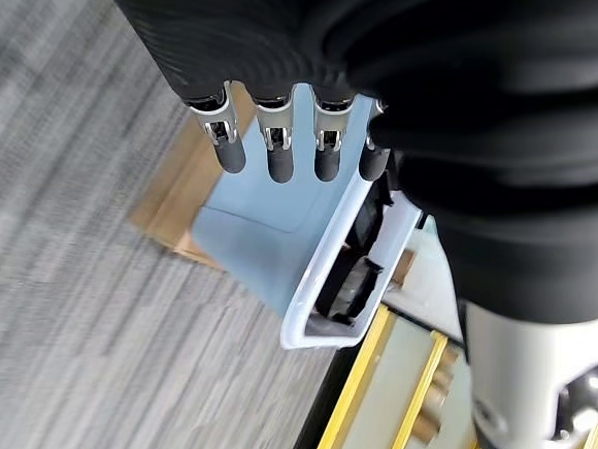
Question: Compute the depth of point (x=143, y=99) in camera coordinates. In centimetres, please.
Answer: Close to 53.6 cm.

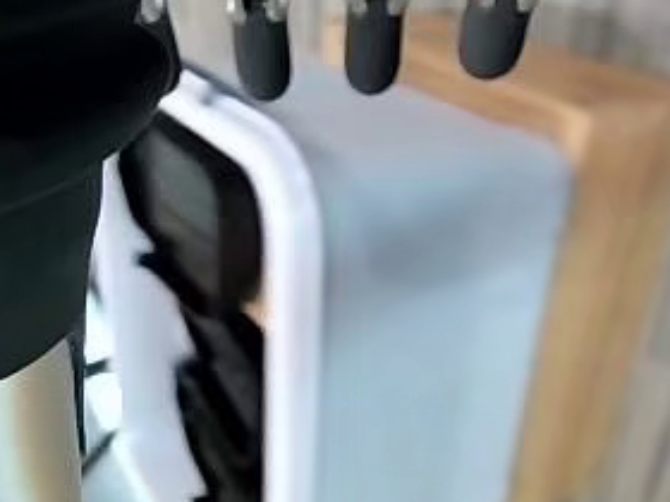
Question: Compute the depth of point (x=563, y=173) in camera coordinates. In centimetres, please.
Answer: Close to 52.2 cm.

